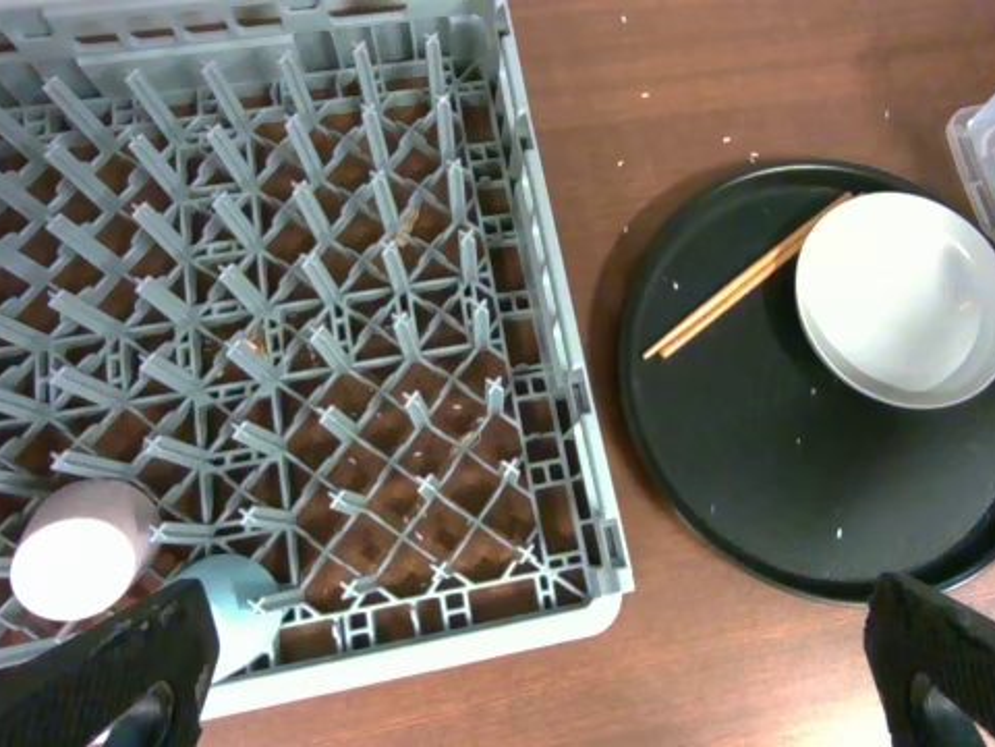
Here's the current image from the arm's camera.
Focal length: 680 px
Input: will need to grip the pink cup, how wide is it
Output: 7.2 centimetres
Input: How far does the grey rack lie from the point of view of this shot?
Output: 44.8 centimetres
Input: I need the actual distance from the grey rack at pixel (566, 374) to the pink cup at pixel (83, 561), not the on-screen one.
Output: 29.9 centimetres
